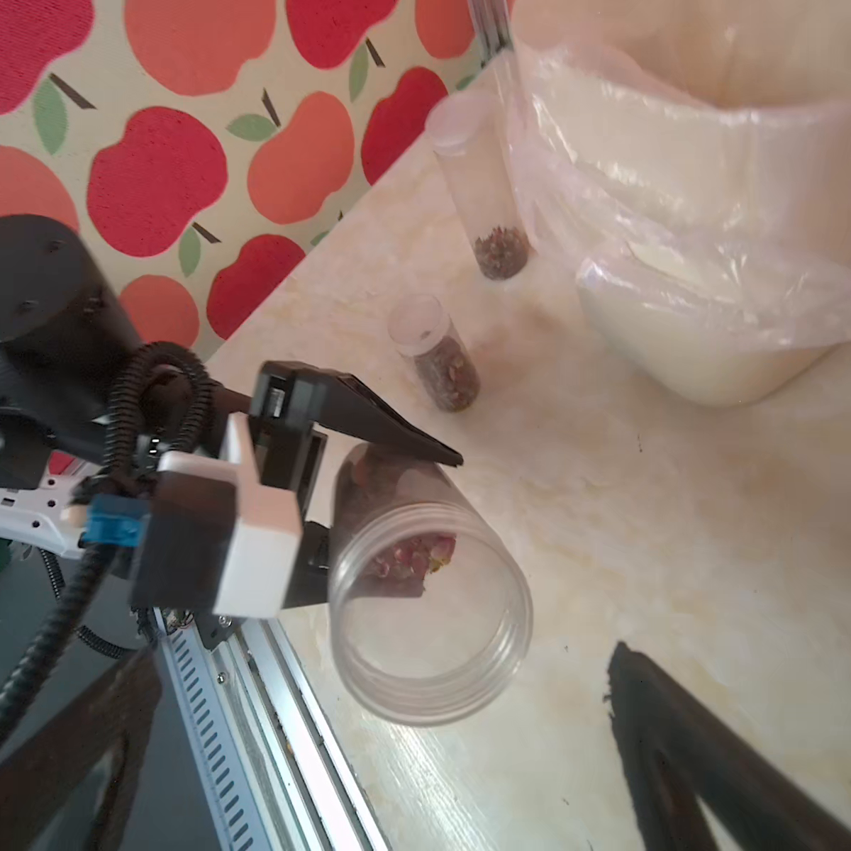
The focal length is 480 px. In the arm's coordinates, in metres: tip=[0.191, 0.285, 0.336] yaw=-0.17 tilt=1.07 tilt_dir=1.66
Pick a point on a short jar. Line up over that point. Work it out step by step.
Short jar: pixel (437, 354)
Spot straight below the gripper: (472, 699)
Offset right in the picture ~ -0.052 m
Offset up in the picture ~ 0.253 m
Picture right, in the arm's axes = (cos(yaw), sin(yaw)) = (cos(-0.17), sin(-0.17)) = (0.986, -0.169)
Picture up, in the arm's axes = (-sin(yaw), cos(yaw)) = (0.169, 0.986)
Move = offset right * picture right + offset up * picture up = -0.052 * (0.986, -0.169) + 0.253 * (0.169, 0.986) = (-0.009, 0.258) m
Target = tip + move = (0.191, 0.285) + (-0.009, 0.258) = (0.182, 0.543) m
Length of the move = sqrt((-0.009)**2 + 0.258**2) = 0.258 m
Already lined up (within 0.02 m)? 0.258 >= 0.02, so no
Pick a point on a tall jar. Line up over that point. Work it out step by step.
Tall jar: pixel (481, 201)
Spot straight below the gripper: (472, 699)
Offset right in the picture ~ 0.007 m
Offset up in the picture ~ 0.393 m
Picture right, in the arm's axes = (cos(yaw), sin(yaw)) = (cos(-0.17), sin(-0.17)) = (0.986, -0.169)
Picture up, in the arm's axes = (-sin(yaw), cos(yaw)) = (0.169, 0.986)
Move = offset right * picture right + offset up * picture up = 0.007 * (0.986, -0.169) + 0.393 * (0.169, 0.986) = (0.073, 0.386) m
Target = tip + move = (0.191, 0.285) + (0.073, 0.386) = (0.264, 0.671) m
Length of the move = sqrt(0.073**2 + 0.386**2) = 0.393 m
Already lined up (within 0.02 m)? 0.393 >= 0.02, so no
